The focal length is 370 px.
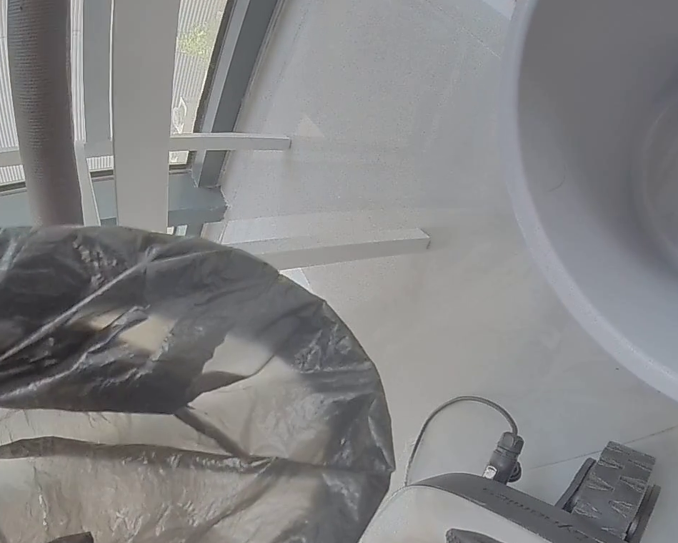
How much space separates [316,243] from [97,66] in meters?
0.652

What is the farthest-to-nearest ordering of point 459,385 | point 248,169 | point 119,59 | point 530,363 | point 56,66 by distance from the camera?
point 248,169
point 459,385
point 530,363
point 119,59
point 56,66

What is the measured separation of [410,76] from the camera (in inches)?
19.64

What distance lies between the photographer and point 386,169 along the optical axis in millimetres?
562

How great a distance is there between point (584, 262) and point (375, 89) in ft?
1.500

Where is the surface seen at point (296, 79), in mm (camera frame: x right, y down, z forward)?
(-68, -364, 681)

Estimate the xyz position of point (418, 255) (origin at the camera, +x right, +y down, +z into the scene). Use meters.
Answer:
(0.114, -0.025, 0.541)

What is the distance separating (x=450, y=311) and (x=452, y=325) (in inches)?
0.74

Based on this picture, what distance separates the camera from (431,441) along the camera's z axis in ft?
1.792

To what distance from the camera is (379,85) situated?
1.779ft

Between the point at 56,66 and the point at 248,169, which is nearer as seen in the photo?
the point at 56,66

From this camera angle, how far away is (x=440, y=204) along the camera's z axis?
0.500 meters

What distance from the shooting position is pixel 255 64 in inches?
30.19

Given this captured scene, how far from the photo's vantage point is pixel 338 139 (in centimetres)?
62.8

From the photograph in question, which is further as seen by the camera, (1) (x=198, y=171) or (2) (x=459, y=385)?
(1) (x=198, y=171)

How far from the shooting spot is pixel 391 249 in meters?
0.480

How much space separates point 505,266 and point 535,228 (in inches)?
11.12

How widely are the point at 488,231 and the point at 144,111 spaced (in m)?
0.387

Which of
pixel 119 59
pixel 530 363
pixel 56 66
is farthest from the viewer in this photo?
pixel 530 363

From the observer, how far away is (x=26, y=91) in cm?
15.1

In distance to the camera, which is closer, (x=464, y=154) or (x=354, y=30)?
(x=464, y=154)

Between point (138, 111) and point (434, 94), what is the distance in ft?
1.264

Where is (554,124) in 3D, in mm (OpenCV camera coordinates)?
(121, -84, 196)
